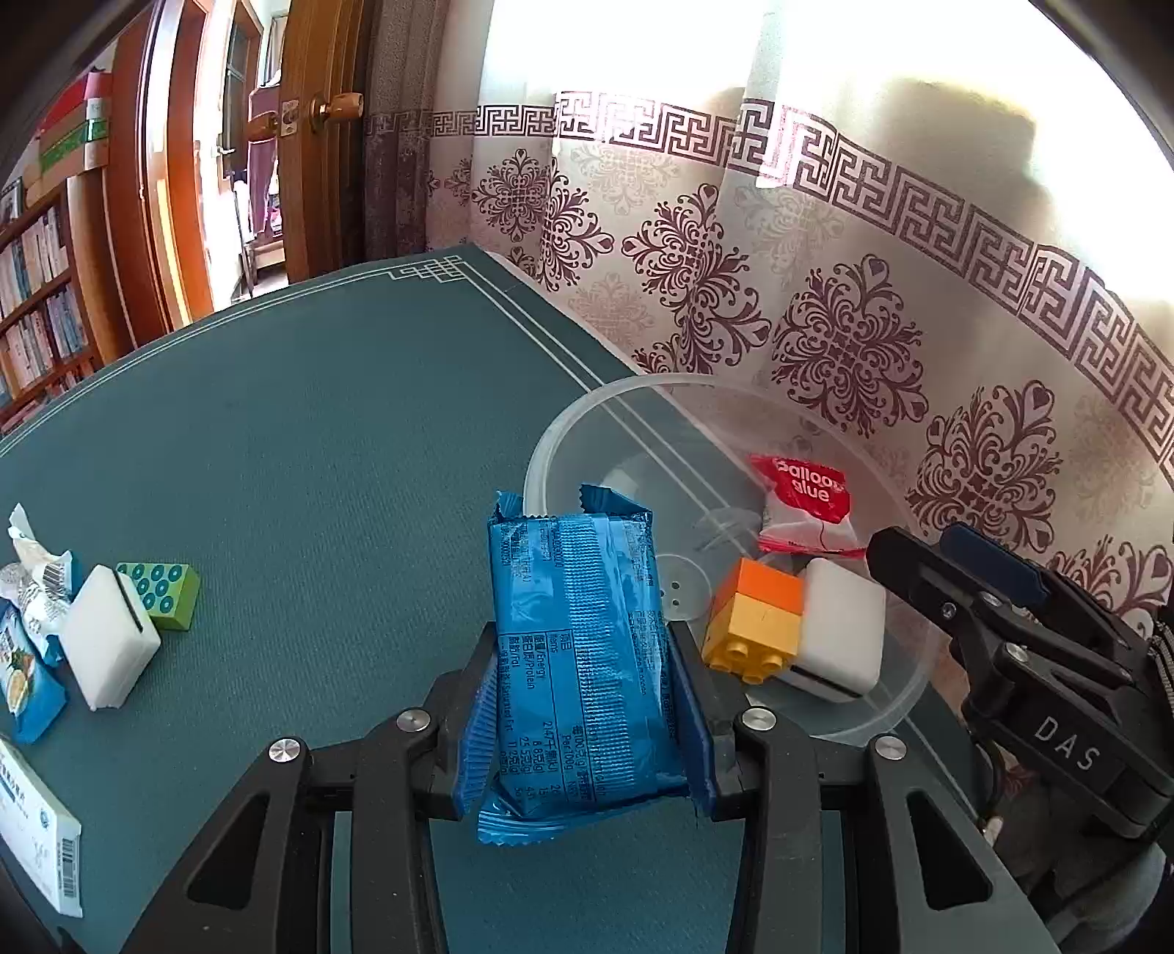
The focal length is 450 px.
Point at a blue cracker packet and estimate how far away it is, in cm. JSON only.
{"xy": [585, 693], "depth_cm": 9.8}
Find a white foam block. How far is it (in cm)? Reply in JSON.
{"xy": [841, 634], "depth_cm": 16.9}
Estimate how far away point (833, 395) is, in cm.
29.2
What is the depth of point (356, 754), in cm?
7.0
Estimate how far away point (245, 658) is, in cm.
14.6
